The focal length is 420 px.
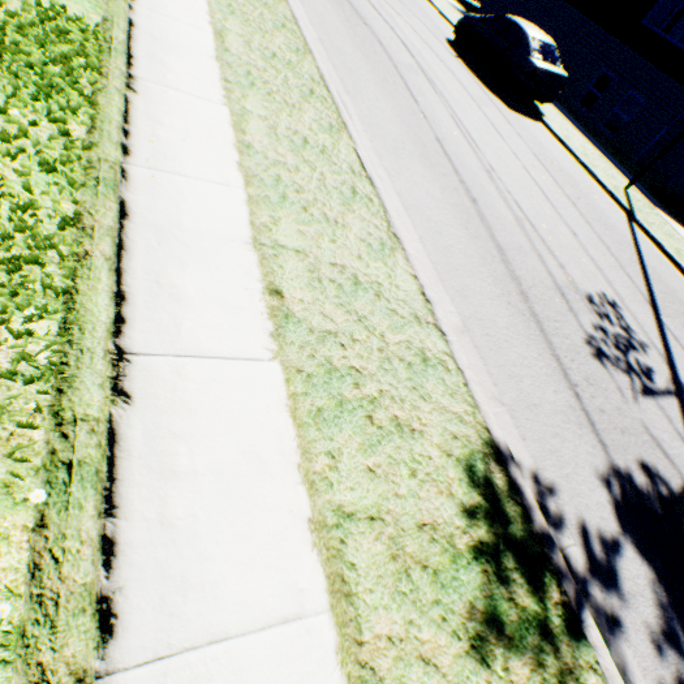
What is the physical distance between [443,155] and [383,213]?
352cm

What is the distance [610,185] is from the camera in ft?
40.4

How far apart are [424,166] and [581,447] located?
5.28m

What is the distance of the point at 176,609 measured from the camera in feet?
6.82

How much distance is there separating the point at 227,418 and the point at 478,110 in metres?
11.9

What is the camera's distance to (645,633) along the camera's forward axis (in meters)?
3.38

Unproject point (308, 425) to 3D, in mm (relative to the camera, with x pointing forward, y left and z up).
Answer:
(3083, 259, -627)

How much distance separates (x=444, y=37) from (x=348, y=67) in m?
9.75

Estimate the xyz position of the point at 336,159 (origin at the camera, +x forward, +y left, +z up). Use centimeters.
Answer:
(594, 9, 254)

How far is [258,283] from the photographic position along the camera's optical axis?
149 inches

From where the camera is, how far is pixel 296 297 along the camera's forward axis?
3873 millimetres

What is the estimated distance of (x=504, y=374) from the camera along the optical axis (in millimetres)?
4734

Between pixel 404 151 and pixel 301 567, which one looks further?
pixel 404 151

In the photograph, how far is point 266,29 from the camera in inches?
313

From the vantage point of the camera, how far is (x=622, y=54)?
1848 centimetres

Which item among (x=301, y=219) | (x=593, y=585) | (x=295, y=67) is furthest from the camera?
(x=295, y=67)

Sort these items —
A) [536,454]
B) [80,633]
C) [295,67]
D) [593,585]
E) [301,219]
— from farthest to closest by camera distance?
[295,67] → [301,219] → [536,454] → [593,585] → [80,633]

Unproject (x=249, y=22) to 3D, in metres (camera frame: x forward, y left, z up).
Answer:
(7.79, 1.70, 5.80)

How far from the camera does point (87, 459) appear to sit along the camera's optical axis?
2.32 metres

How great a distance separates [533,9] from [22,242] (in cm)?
2841

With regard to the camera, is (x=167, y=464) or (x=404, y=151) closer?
(x=167, y=464)

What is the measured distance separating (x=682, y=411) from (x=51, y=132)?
330 inches

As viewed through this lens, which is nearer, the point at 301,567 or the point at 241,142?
the point at 301,567
